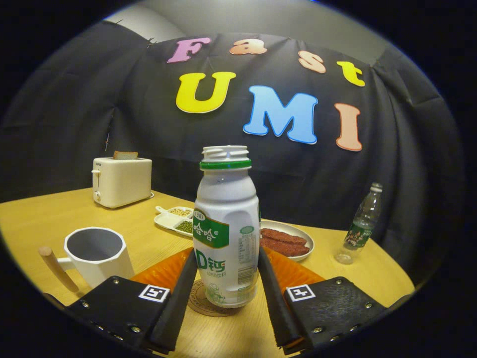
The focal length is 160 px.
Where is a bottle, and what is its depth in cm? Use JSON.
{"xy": [227, 218], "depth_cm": 10.2}
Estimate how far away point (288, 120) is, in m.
0.68
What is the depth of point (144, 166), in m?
0.60
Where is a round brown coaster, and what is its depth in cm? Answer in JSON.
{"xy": [200, 304], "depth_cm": 16.0}
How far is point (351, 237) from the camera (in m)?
0.28
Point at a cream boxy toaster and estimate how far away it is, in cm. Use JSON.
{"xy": [120, 175], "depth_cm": 47.3}
